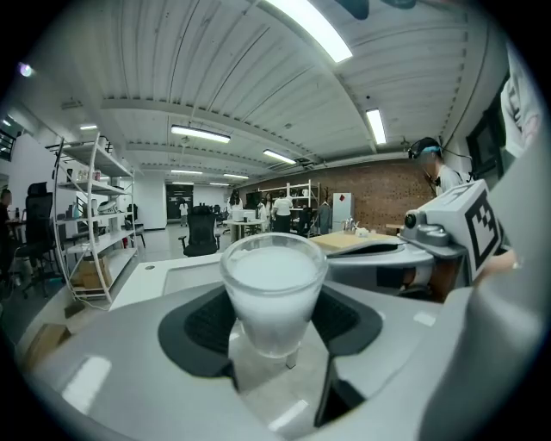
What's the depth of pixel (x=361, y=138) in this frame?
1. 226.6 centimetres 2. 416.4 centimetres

1.

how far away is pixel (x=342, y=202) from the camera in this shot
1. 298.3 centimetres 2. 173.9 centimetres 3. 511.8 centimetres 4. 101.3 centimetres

1.

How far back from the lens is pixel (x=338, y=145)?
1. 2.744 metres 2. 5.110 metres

1.

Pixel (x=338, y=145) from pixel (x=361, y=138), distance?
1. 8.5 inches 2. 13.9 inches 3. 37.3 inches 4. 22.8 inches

4.

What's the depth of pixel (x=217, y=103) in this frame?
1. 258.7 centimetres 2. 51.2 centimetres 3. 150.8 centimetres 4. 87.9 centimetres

3.

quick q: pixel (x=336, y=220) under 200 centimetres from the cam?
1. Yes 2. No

2.

